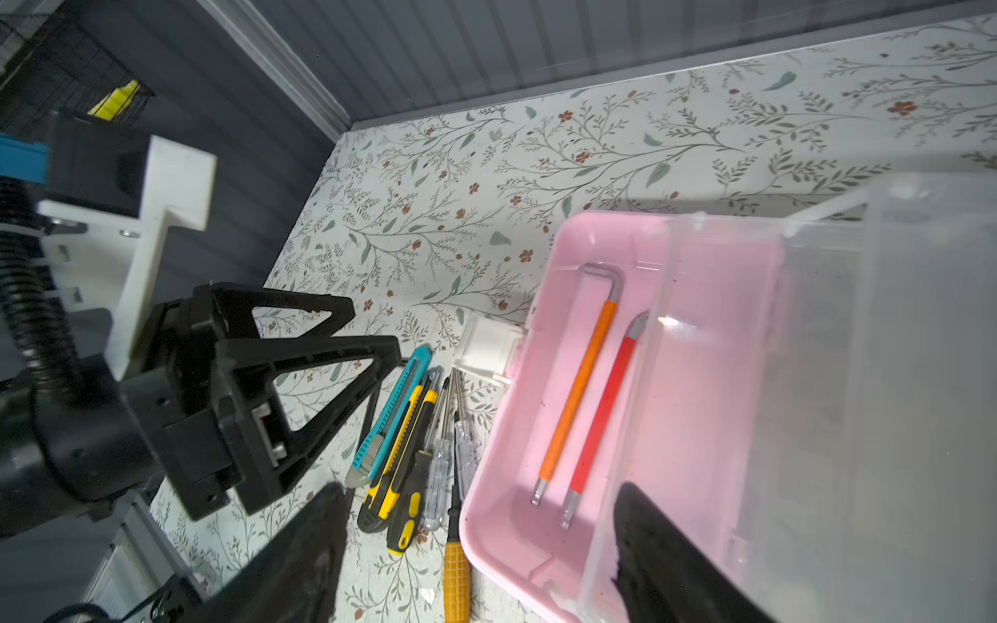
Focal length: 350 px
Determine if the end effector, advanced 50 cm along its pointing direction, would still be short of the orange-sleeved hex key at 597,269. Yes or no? no
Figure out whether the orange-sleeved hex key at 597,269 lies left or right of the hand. right
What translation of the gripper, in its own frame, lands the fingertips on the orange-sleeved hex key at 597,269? 11.9 cm to the right / 3.9 cm down / 26.0 cm forward
